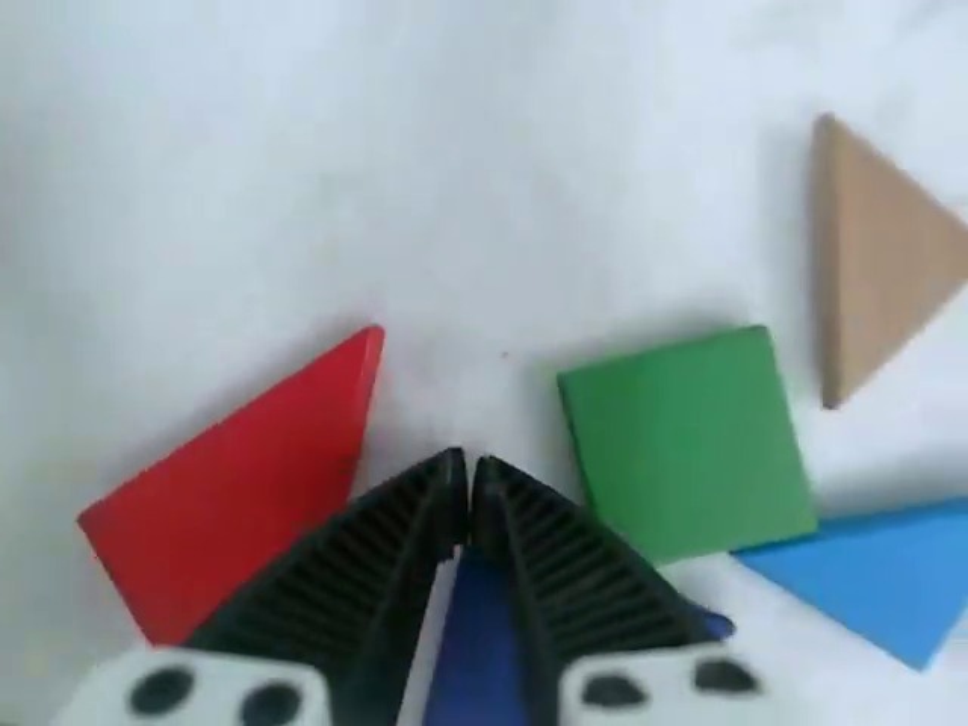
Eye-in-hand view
**Question:** From this vantage point, how far off is the light blue triangle at (885, 573)?
(A) 10.9 inches (B) 2.4 inches (C) 5.1 inches
**Answer:** (C) 5.1 inches

**Question:** how wide the green square is?
(A) 1.0 inches (B) 0.6 inches (C) 1.5 inches (D) 0.4 inches
**Answer:** (C) 1.5 inches

**Question:** What's the depth to the green square?
(A) 5.0 inches (B) 2.8 inches
**Answer:** (A) 5.0 inches

**Question:** how far apart the light blue triangle at (885, 573) and the red triangle at (179, 536)
(A) 5.5 inches (B) 8.0 inches (C) 3.7 inches (D) 2.6 inches
**Answer:** (A) 5.5 inches

